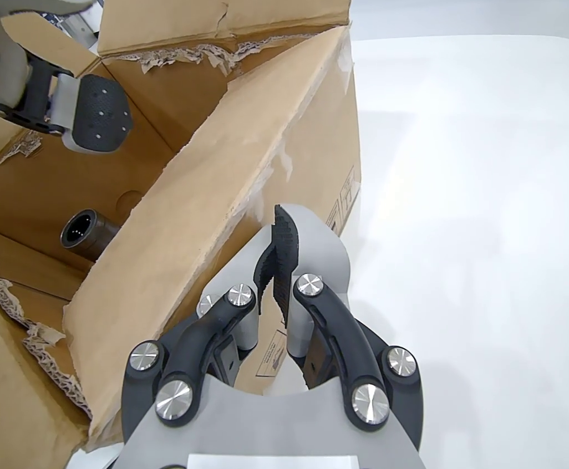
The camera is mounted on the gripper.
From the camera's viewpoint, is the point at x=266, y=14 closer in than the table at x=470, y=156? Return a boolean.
true

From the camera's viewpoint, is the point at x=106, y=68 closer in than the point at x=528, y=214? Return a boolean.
false

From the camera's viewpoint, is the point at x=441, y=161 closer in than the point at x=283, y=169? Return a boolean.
false

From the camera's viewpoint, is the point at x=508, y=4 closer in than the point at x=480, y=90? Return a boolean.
false

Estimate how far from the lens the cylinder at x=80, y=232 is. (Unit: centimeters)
28.4 cm

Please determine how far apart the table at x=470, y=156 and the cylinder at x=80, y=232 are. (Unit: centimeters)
42.2 cm

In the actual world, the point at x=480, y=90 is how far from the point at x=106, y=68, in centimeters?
44.3 cm

